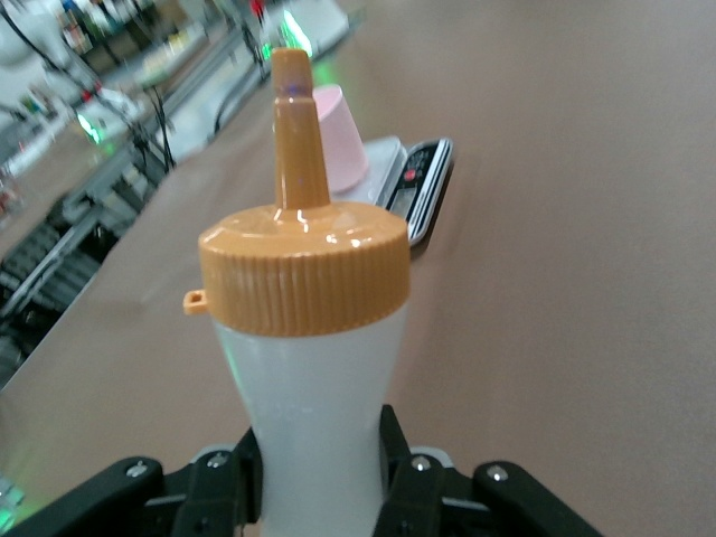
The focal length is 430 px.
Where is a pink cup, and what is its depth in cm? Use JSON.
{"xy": [344, 153], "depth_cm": 41.6}
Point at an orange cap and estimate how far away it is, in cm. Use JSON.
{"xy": [304, 265], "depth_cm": 9.1}
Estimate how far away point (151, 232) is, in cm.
74.0
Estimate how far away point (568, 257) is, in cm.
31.6
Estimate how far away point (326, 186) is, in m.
0.109
